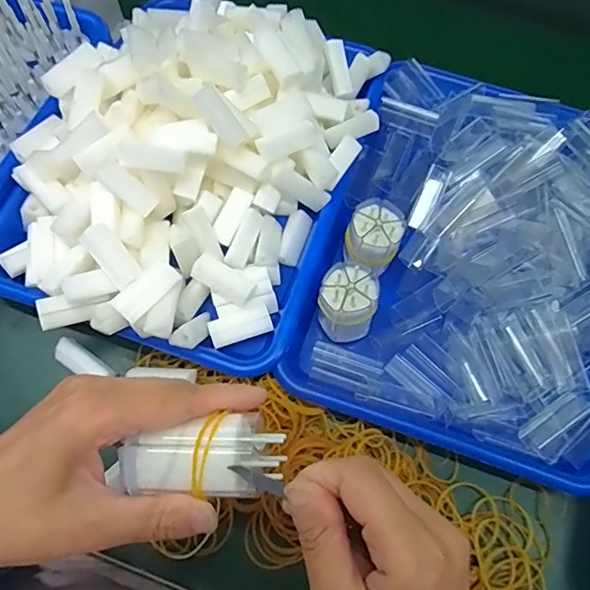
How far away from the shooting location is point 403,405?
0.35 meters

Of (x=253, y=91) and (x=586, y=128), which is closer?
(x=253, y=91)

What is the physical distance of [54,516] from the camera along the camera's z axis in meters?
0.21

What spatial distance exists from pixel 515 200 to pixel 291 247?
0.18 m

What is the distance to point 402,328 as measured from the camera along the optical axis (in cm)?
38.0

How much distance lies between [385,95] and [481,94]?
3.39 inches

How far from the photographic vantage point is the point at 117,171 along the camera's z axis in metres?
0.34

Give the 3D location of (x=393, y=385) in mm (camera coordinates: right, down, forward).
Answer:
(72, 66, 363)

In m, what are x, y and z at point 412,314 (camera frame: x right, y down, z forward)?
(0.090, 0.015, 0.382)

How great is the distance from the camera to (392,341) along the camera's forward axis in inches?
14.85

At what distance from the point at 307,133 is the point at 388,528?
0.28 metres

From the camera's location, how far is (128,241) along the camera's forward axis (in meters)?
0.36

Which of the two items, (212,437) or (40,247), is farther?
(40,247)

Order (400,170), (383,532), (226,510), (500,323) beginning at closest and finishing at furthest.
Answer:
1. (383,532)
2. (226,510)
3. (500,323)
4. (400,170)

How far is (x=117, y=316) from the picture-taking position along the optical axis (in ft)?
1.10

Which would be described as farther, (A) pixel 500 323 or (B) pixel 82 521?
(A) pixel 500 323

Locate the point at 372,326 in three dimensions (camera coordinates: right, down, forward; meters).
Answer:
(0.060, 0.024, 0.383)

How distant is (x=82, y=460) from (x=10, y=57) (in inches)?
15.54

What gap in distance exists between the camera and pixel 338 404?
353 mm

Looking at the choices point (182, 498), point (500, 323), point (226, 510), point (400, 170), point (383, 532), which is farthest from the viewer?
point (400, 170)

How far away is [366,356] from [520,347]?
0.11m

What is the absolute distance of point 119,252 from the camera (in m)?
0.33

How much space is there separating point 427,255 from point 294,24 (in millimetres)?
225
